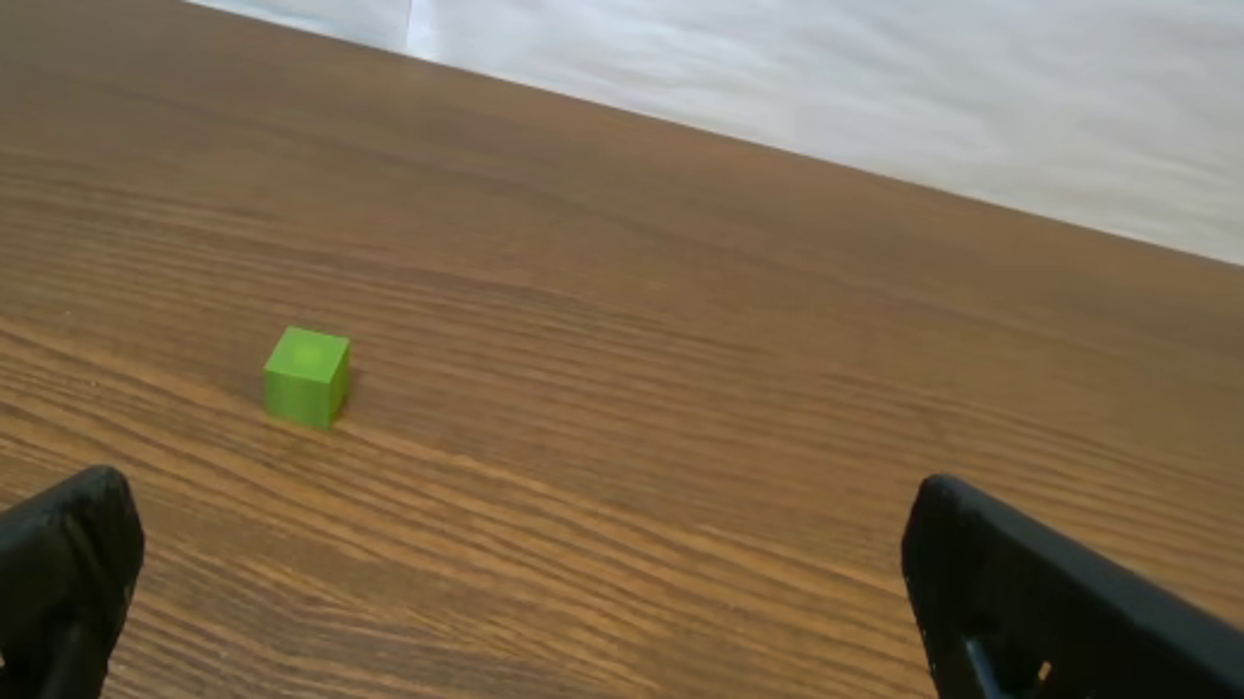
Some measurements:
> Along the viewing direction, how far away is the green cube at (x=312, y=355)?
About 0.315 m
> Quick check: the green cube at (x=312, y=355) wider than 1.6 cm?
Yes
